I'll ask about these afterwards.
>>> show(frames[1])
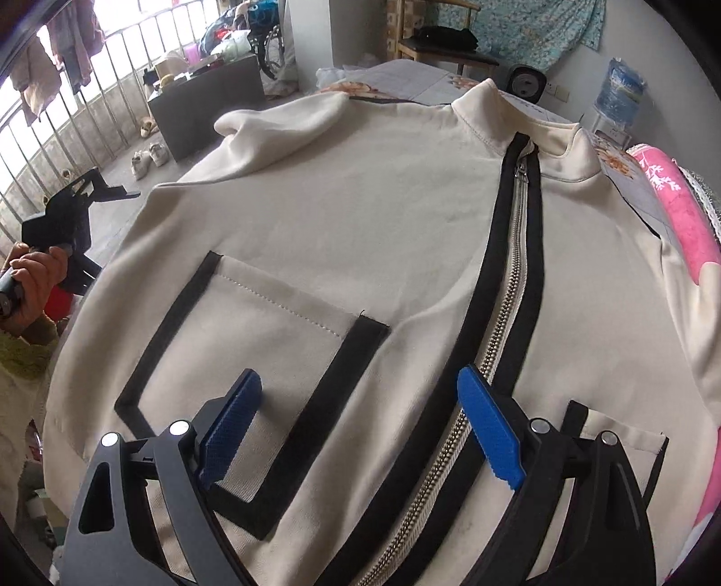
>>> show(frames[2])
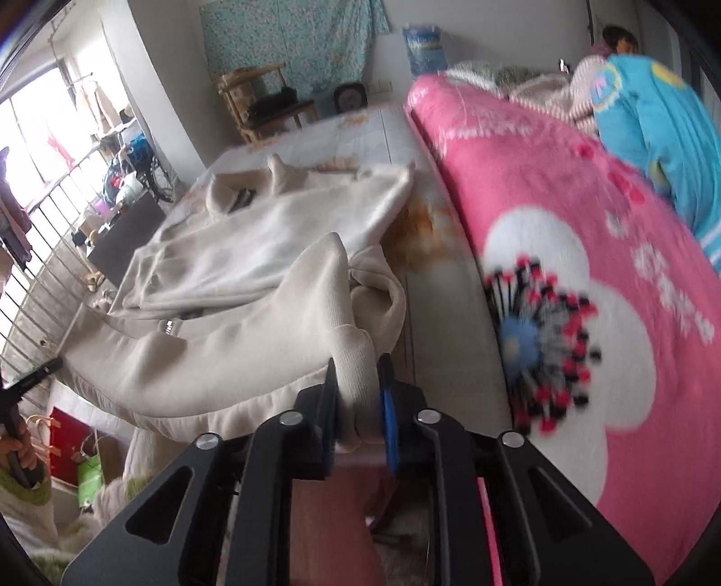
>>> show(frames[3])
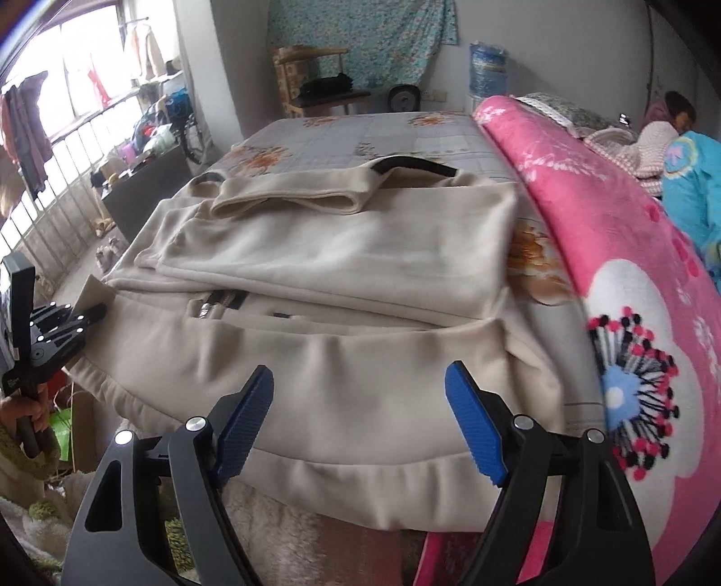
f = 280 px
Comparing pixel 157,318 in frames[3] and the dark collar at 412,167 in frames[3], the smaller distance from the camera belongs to pixel 157,318 in frames[3].
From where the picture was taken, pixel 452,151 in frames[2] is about 36.0 centimetres away.
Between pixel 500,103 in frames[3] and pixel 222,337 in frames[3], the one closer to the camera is pixel 222,337 in frames[3].
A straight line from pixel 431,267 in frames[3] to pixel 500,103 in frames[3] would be 71.7 centimetres long.
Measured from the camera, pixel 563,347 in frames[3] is 15.4 centimetres away.
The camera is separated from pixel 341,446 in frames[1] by 11.3 centimetres.
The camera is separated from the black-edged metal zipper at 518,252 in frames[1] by 16.3 centimetres.
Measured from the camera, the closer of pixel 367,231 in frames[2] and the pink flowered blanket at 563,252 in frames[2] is the pink flowered blanket at 563,252 in frames[2].
